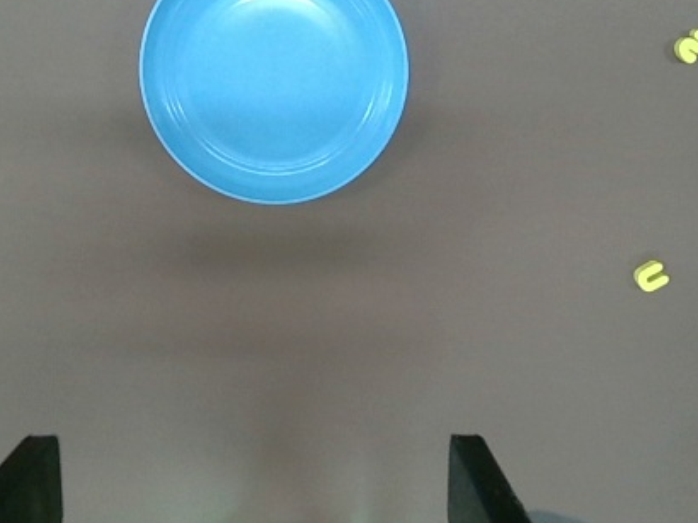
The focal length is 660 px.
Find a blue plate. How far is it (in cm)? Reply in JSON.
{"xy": [276, 46], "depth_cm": 49.6}
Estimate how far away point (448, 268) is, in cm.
56.5
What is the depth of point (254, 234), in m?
0.55
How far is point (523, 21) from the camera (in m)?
0.50
